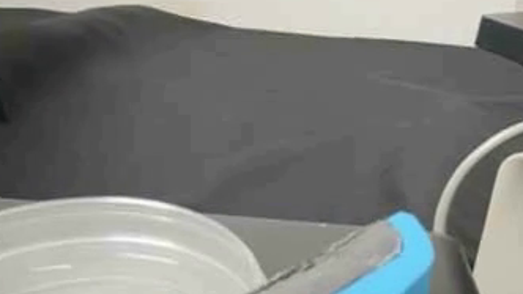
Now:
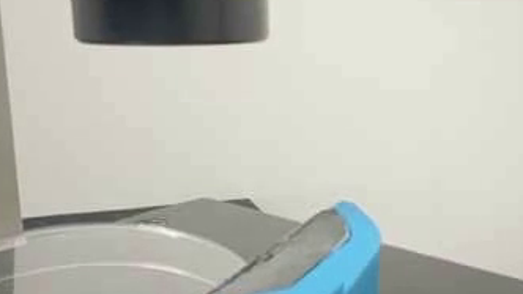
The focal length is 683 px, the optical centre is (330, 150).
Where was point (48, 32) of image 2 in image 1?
out of view
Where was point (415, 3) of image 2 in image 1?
out of view
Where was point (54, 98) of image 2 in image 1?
out of view
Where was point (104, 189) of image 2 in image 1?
out of view
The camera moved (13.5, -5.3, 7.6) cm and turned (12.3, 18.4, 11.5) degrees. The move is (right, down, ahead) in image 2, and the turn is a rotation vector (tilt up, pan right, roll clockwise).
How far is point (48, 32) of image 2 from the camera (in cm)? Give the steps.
Same point in image 1: out of view, so can't triangulate
Depth ~ 79.7 cm
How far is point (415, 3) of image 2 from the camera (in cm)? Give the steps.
Same point in image 1: out of view, so can't triangulate
Depth ~ 68.3 cm
